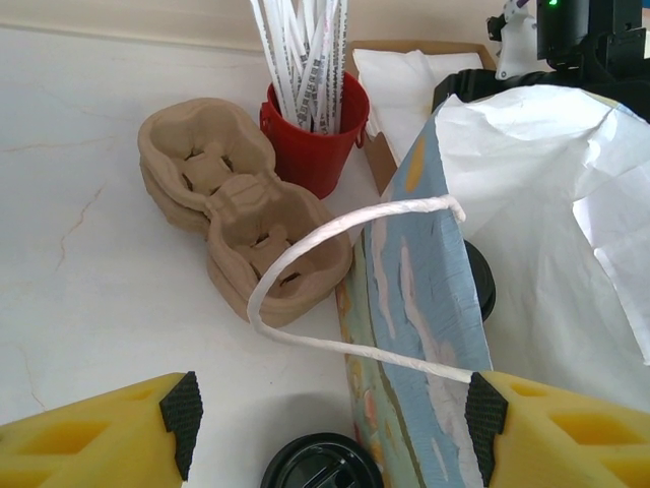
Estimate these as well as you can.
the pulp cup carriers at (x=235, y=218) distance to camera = 332 mm
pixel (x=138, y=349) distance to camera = 354 mm
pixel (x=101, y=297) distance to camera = 366 mm
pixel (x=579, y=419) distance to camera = 70 mm
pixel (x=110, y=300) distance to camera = 367 mm
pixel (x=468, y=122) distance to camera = 220 mm
